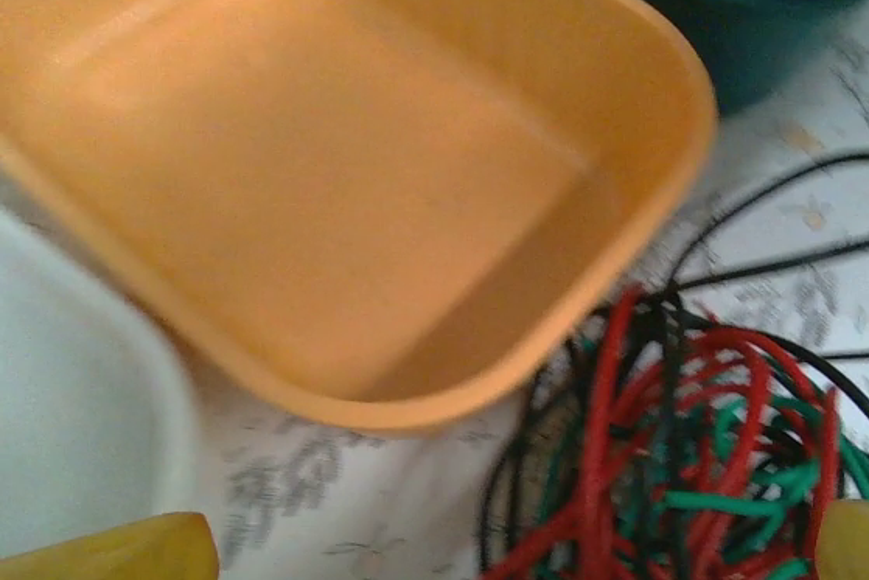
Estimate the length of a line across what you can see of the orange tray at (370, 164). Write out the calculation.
True span: about 16.6 cm
Edge pixels: (25, 186), (689, 186)
Span in pixels = 689 - 25 = 664 px
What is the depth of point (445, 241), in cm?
22.0
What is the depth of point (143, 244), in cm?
20.8
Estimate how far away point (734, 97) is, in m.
0.245
